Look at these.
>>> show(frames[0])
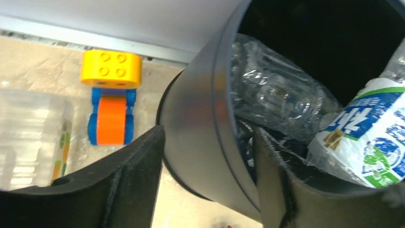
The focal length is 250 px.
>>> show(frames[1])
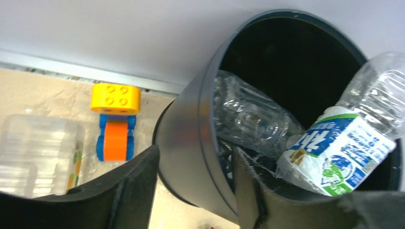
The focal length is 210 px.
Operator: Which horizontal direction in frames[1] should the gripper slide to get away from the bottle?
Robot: Left.
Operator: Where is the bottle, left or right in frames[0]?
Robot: Right.
